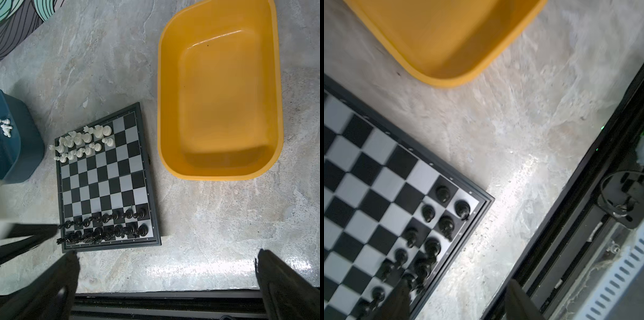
To grab the black rows at x=421, y=246, do I steer left or right? Return JSON.
Answer: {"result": "left"}
